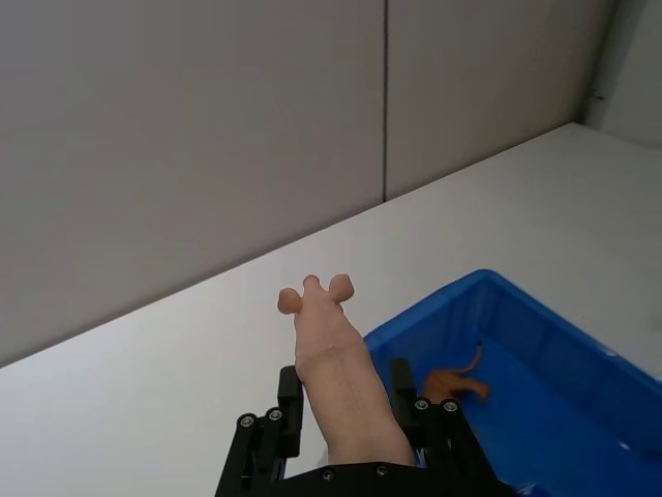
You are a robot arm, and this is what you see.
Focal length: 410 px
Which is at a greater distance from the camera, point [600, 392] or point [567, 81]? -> point [567, 81]
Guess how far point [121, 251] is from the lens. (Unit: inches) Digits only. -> 16.3
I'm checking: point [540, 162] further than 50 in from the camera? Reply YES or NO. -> NO.
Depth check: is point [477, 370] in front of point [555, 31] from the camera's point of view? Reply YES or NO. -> YES.
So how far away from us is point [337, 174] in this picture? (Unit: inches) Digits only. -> 20.4
